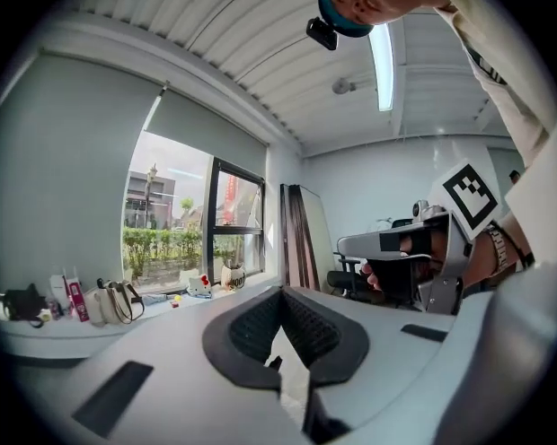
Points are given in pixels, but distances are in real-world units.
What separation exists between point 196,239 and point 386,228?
7.301 feet

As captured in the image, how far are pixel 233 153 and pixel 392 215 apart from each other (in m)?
2.867

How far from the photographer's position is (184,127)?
45.34 inches

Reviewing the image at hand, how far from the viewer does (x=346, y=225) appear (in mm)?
2534

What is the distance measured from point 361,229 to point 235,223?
7.401 feet

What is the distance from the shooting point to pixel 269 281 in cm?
189.2

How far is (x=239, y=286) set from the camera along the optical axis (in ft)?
4.925

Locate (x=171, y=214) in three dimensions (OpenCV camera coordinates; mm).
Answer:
(-1114, -76, 1199)

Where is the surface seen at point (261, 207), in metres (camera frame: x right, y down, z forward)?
(-0.284, -0.253, 2.288)

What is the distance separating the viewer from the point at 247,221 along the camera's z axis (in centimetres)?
209.7

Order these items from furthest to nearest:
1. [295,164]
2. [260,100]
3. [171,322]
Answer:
[295,164] > [260,100] > [171,322]

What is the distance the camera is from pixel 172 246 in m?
1.210

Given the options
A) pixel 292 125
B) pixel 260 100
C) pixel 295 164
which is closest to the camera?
pixel 260 100

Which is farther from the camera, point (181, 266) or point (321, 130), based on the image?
point (321, 130)

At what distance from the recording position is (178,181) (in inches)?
48.87

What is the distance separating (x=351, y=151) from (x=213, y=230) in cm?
304.9

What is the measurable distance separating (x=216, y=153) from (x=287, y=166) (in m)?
1.355

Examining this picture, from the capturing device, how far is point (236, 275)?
1.482 meters

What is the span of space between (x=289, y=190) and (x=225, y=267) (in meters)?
1.553

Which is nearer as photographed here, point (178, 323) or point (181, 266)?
point (178, 323)

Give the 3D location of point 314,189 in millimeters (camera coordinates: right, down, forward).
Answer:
(825, -746, 2971)

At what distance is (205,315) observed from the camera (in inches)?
43.50
